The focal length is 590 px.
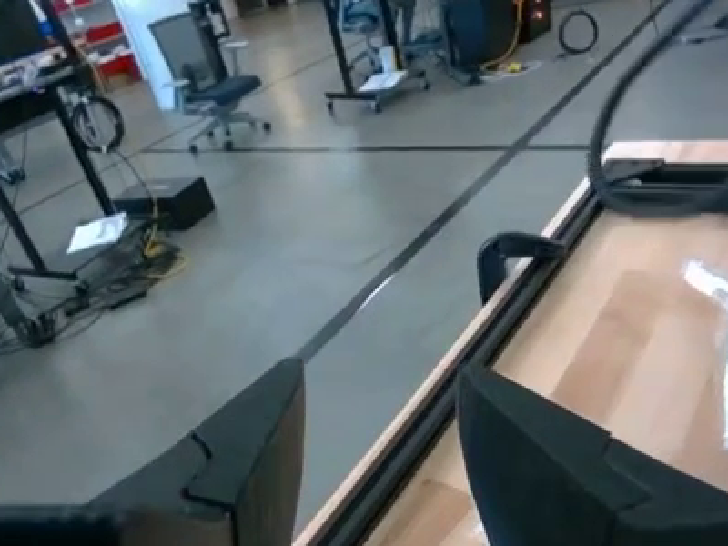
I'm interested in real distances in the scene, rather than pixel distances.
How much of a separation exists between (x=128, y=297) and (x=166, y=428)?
41.17 inches

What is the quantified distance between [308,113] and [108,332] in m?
2.716

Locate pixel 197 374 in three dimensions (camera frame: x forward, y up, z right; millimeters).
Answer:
(2070, -362, -599)

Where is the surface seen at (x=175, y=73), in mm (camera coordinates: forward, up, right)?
(4384, 1507, -1431)

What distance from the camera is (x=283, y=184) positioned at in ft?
11.432

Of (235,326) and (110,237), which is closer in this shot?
(235,326)

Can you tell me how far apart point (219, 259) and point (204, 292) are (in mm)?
285

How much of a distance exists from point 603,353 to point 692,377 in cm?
6.1

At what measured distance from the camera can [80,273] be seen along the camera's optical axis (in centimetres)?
294.5

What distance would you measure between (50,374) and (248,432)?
259.2 cm

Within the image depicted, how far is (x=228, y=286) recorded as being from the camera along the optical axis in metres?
2.576

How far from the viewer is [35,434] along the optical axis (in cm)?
197.2

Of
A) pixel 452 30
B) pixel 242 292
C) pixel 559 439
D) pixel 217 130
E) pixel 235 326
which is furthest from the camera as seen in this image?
pixel 217 130

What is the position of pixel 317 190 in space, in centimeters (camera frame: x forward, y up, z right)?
(329.8, 46.2, -26.7)

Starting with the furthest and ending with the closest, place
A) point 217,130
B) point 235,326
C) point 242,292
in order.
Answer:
point 217,130 > point 242,292 > point 235,326

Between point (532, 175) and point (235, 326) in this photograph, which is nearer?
point (235, 326)

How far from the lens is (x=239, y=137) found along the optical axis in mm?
4607

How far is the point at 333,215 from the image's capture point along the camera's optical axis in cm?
295.4

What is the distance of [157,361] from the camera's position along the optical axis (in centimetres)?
220.3

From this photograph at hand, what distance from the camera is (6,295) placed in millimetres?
2506

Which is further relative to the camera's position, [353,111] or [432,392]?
[353,111]

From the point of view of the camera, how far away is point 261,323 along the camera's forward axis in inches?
89.08

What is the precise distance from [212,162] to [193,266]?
1585mm
